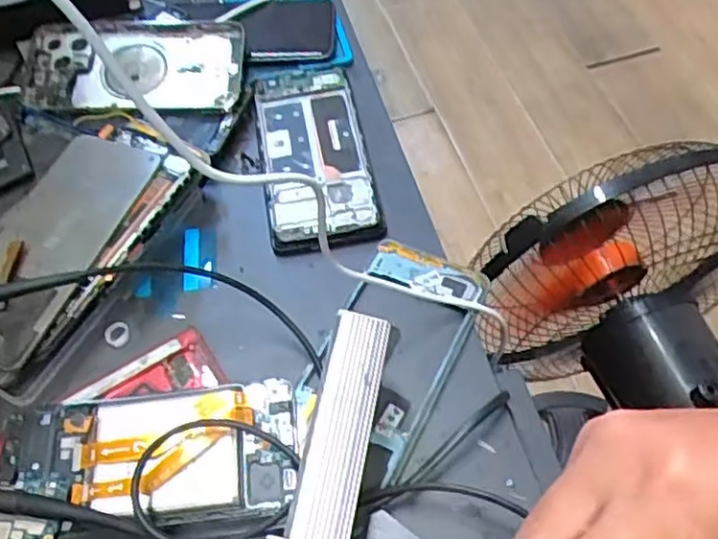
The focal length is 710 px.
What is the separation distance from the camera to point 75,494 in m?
0.357

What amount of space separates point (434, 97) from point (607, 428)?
56.82 inches

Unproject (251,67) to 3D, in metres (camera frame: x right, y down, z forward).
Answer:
(-0.082, -0.154, 0.543)

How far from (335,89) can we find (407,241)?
14.9 centimetres

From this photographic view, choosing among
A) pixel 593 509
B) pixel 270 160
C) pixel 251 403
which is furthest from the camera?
pixel 270 160

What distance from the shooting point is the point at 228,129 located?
19.78 inches

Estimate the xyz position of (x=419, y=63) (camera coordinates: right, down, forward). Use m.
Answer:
(0.143, -0.488, 1.686)

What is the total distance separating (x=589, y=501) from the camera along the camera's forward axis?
235mm

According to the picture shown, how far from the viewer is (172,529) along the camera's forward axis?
1.143ft

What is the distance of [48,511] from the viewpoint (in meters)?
0.342

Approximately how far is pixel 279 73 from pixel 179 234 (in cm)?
15.9

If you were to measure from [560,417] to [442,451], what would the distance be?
821 mm

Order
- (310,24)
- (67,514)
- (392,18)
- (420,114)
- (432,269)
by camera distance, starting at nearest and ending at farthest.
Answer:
(67,514), (432,269), (310,24), (420,114), (392,18)

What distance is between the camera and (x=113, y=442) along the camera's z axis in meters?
0.368

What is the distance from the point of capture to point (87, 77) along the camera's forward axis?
52.2cm

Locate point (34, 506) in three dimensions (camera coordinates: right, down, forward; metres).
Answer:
(-0.156, 0.115, 0.343)

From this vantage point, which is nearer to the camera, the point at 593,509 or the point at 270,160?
the point at 593,509

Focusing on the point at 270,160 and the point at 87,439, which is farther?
the point at 270,160

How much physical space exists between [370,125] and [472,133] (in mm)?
1050

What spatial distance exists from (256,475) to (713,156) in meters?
0.453

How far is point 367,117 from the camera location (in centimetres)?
51.4

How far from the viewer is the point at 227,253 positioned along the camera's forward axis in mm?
453

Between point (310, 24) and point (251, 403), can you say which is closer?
point (251, 403)
